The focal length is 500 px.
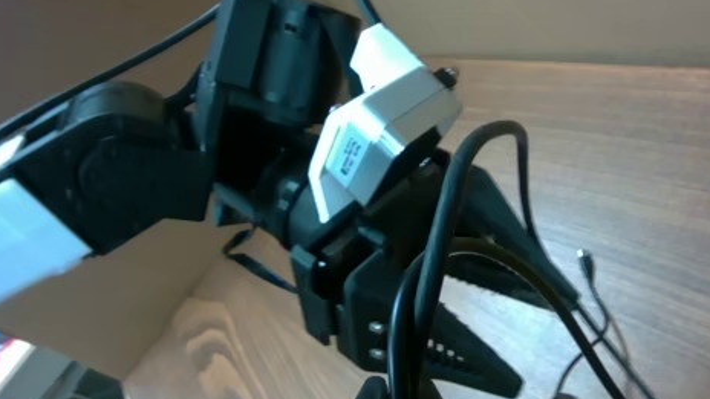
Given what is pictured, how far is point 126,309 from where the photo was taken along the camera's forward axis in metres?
0.91

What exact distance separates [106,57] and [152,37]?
75 mm

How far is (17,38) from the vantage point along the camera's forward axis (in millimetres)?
735

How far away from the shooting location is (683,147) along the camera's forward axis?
0.45 metres

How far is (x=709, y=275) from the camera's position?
1.210 feet

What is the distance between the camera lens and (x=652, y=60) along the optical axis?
0.54m

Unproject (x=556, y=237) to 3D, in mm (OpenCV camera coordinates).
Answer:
(206, 39, 488)

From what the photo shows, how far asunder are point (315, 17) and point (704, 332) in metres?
0.36

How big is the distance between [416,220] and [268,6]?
0.404ft

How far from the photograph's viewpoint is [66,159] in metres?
0.23

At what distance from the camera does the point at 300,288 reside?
218mm

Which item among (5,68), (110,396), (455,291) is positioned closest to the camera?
(455,291)

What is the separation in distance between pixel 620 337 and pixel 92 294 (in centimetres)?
82.2

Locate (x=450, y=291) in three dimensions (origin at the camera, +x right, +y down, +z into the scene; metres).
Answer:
(0.107, 0.102, 0.540)

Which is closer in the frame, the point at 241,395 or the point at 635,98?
the point at 635,98

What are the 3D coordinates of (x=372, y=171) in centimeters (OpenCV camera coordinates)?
(0.7, -1.0, 18.4)

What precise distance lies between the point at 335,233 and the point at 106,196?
0.357 feet

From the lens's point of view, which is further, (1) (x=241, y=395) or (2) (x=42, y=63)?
(2) (x=42, y=63)

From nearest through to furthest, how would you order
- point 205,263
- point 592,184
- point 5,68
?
point 592,184 → point 5,68 → point 205,263

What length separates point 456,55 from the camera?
814mm

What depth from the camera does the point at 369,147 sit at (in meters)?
0.18

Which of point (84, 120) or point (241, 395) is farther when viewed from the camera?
point (241, 395)

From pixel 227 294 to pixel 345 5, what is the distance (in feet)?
1.83
